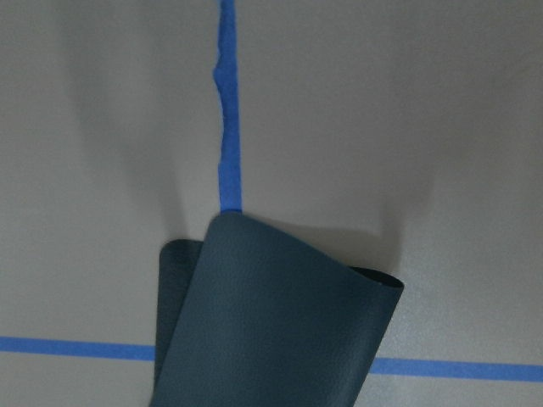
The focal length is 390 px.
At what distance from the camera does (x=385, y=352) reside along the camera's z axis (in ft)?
0.639

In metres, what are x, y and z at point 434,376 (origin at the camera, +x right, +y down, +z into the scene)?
(0.082, 0.088, 0.196)

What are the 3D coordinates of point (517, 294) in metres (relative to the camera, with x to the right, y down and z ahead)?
(0.113, 0.043, 0.179)

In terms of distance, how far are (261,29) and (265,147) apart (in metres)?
0.046

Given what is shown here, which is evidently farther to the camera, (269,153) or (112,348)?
(112,348)

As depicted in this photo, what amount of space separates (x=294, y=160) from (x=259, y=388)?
10.4 cm

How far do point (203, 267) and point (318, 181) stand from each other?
0.064 meters

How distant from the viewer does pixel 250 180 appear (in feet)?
0.560

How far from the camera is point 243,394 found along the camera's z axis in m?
0.180

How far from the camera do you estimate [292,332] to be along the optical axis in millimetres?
171

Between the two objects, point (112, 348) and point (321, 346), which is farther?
point (112, 348)

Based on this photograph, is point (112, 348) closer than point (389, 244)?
No

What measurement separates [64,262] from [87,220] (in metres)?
0.028

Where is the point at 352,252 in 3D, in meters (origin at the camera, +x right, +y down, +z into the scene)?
(0.037, 0.023, 0.178)

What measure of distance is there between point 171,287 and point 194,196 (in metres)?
0.047

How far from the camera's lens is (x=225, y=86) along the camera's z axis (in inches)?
6.23

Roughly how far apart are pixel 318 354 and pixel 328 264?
1.64 inches

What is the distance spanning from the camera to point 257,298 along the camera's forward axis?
0.169 meters

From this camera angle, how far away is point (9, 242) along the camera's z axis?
19.1cm

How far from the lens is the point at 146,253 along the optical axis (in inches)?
7.32

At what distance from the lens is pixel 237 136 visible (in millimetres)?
165
